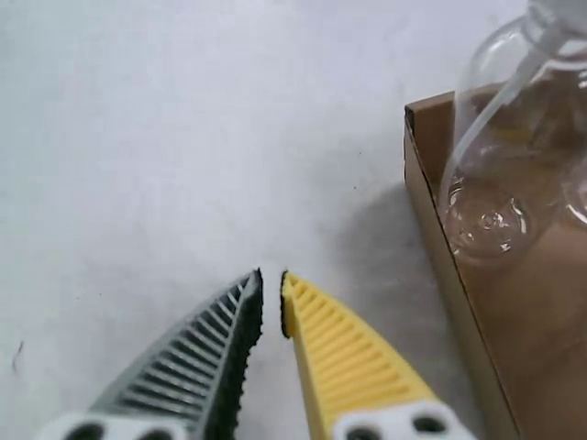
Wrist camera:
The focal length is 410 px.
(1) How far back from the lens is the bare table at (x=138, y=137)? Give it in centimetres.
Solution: 25.6 cm
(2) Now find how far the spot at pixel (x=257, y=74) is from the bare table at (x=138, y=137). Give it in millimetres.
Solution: 83 mm
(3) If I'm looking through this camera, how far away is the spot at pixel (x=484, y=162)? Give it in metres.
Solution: 0.137 m
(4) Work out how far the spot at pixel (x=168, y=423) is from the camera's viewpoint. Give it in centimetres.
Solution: 7.4 cm
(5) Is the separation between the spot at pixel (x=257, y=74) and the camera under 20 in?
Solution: Yep
